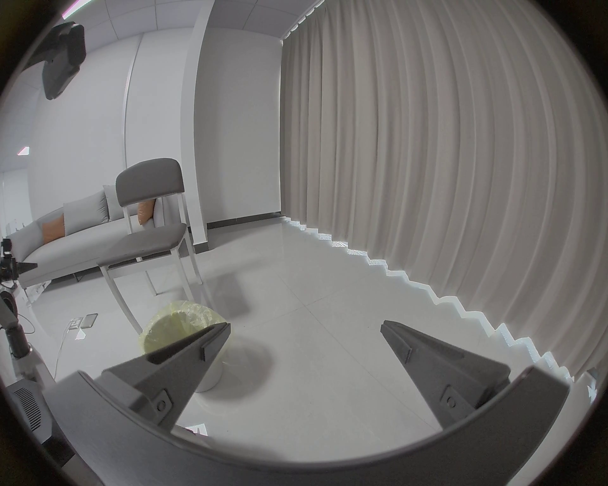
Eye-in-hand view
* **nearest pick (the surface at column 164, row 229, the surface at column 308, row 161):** The surface at column 164, row 229
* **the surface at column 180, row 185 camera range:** 72.8 cm
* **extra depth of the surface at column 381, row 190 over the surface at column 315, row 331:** 34.0 cm
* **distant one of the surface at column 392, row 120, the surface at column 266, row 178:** The surface at column 266, row 178
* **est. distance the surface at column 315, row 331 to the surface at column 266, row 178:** 210.9 cm
